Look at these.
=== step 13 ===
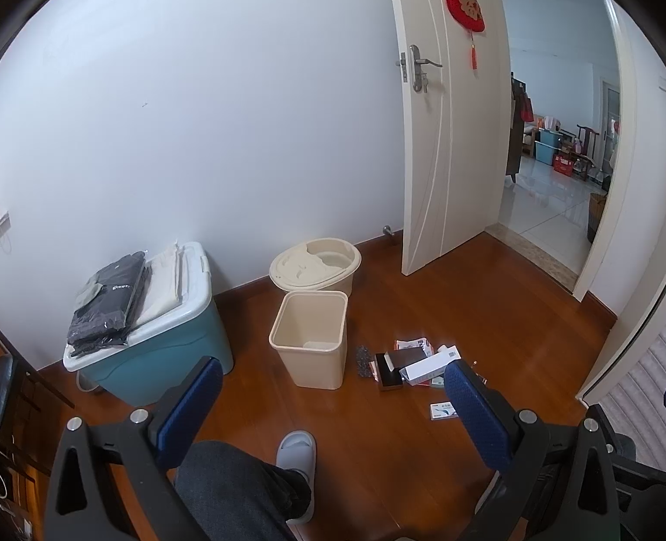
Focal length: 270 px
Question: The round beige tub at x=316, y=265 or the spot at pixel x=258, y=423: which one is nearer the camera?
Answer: spot at pixel x=258, y=423

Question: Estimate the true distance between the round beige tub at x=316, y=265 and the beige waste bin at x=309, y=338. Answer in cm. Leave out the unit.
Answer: 30

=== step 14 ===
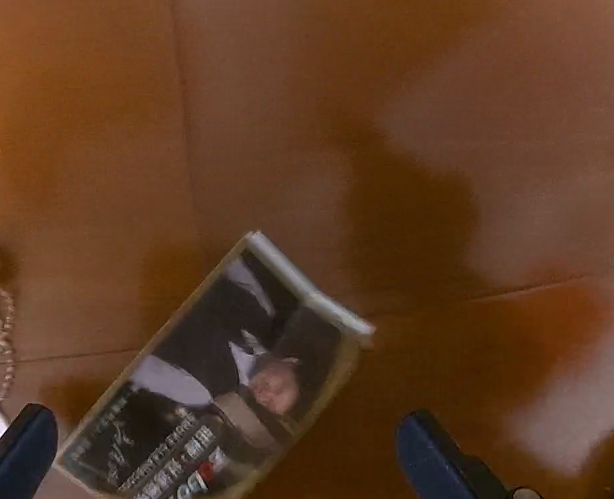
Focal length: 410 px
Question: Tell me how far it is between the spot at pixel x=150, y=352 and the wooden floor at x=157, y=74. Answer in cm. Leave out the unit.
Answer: 9

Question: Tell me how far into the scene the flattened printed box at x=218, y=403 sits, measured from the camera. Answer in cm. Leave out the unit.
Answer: 11

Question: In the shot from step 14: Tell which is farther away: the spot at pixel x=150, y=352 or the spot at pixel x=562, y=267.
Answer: spot at pixel x=562, y=267

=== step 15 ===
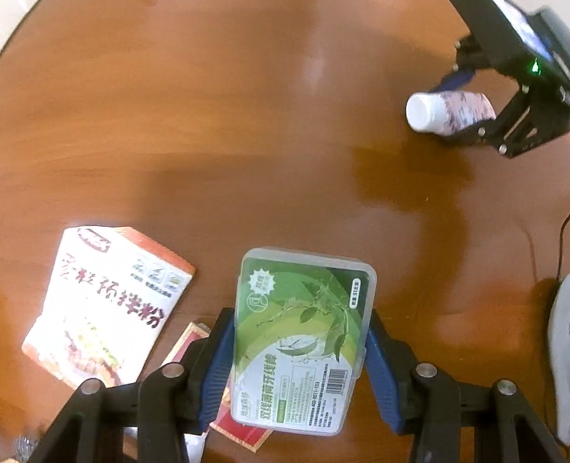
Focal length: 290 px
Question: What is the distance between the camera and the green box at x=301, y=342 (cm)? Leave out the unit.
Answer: 10

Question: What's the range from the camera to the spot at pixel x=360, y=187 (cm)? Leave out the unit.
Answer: 24

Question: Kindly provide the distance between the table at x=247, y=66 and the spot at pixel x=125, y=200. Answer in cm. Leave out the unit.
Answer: 19

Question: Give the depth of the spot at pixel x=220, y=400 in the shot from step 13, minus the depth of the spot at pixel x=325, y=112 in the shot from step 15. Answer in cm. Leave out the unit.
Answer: 55

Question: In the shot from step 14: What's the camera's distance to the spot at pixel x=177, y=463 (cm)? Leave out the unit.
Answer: 11

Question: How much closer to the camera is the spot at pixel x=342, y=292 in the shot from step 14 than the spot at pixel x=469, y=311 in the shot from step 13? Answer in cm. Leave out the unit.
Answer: 92

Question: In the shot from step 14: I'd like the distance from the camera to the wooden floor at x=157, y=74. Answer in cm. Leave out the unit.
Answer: 12

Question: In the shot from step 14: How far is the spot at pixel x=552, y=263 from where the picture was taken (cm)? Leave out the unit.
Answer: 14

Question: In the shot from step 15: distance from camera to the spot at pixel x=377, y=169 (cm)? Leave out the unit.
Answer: 24

